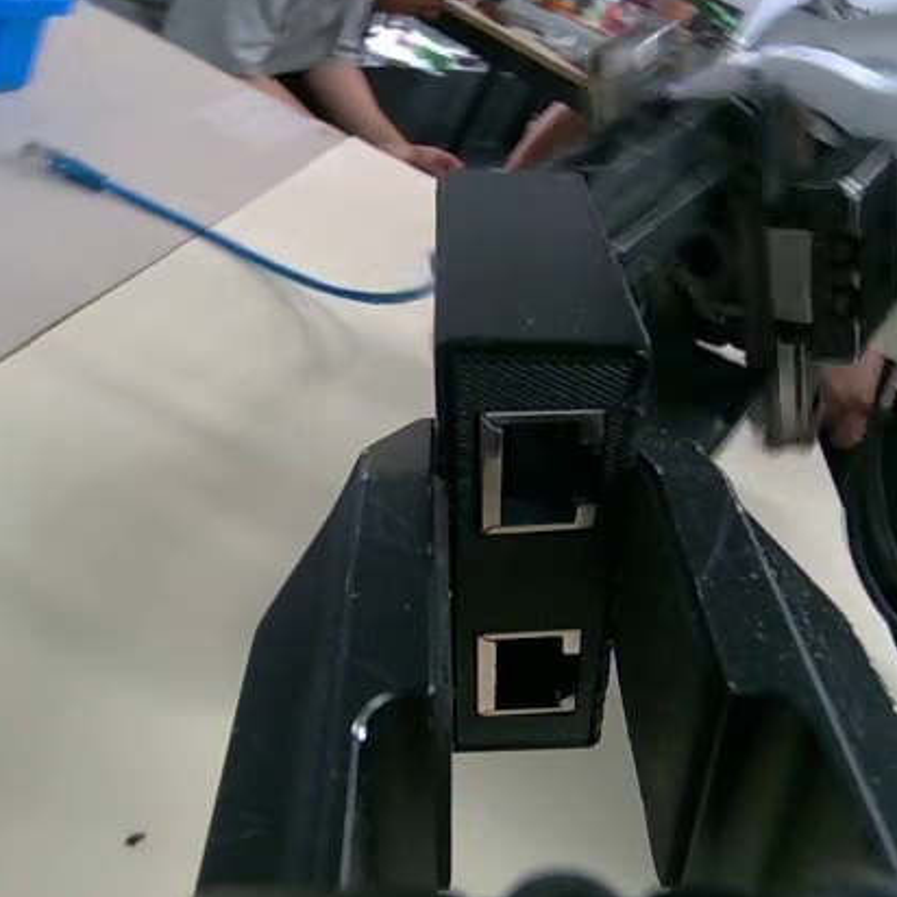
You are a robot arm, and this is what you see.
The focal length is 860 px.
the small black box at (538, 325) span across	1.8 centimeters
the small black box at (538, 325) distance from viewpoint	7.9 centimeters
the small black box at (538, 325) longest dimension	7.0 centimeters
